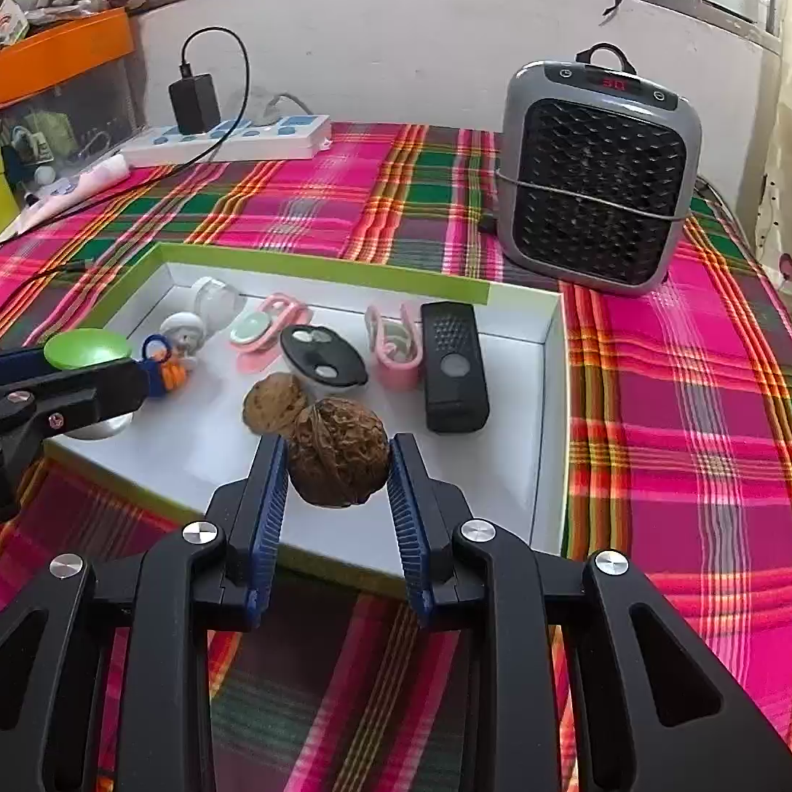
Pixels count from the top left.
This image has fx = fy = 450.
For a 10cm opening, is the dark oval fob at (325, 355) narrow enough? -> yes
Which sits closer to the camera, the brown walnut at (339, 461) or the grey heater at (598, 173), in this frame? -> The brown walnut, by the look of it.
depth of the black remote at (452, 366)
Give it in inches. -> It's roughly 7.4in from the lens.
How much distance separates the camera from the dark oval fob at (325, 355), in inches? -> Depth: 8.2in.
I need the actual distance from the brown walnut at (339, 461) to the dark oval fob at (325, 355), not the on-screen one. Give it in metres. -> About 0.104m.
